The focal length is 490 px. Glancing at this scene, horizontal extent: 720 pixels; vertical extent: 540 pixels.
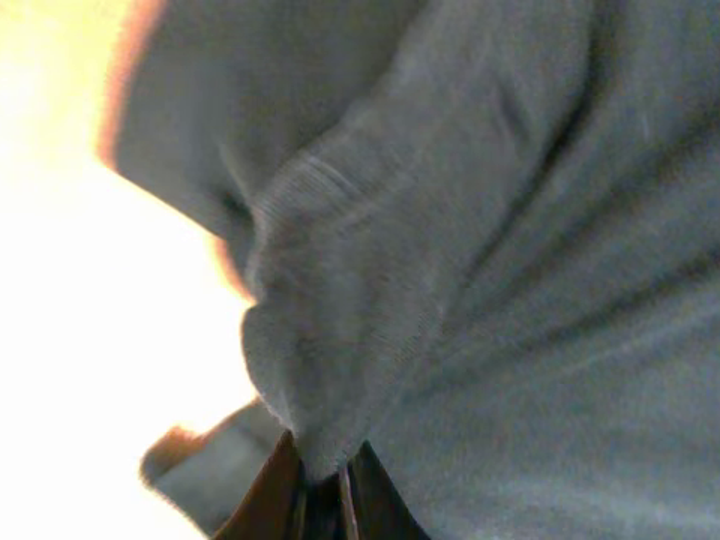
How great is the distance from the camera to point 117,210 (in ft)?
0.745

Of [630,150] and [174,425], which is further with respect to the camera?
[174,425]

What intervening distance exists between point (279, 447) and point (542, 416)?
153mm

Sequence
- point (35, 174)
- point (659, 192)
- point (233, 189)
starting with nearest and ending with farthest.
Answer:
point (659, 192) < point (233, 189) < point (35, 174)

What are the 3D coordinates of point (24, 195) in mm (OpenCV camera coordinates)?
(-178, -40, 242)

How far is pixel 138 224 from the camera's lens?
22.4 cm

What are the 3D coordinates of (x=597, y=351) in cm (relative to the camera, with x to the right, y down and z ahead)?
(9.1, 3.1, 19.4)

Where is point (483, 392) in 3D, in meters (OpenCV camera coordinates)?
(0.050, 0.050, 0.205)

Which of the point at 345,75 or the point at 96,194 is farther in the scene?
the point at 96,194

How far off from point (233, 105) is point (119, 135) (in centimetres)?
6.3

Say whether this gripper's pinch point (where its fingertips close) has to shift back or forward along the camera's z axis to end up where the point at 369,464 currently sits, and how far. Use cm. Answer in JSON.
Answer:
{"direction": "back", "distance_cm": 2.1}

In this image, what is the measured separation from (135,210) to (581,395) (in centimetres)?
21.0

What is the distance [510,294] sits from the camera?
0.199m

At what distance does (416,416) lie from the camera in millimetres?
208

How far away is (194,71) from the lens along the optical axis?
216mm

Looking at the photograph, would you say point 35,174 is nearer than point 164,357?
No

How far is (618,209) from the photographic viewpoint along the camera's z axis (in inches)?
7.44

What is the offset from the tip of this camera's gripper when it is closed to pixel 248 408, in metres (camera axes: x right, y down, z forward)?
(-0.041, 0.026, 0.115)

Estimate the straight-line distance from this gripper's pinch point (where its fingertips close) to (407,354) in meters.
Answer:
0.113

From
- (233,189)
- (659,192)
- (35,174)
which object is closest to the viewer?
(659,192)

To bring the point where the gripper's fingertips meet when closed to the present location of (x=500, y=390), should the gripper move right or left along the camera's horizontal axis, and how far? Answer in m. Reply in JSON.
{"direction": "right", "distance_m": 0.065}

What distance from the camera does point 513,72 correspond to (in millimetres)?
188

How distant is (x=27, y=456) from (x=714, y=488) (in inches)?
12.27

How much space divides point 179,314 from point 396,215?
0.108 metres

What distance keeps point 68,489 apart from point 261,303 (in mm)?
148

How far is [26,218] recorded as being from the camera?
0.794 ft

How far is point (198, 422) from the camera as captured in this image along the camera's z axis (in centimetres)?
21.6
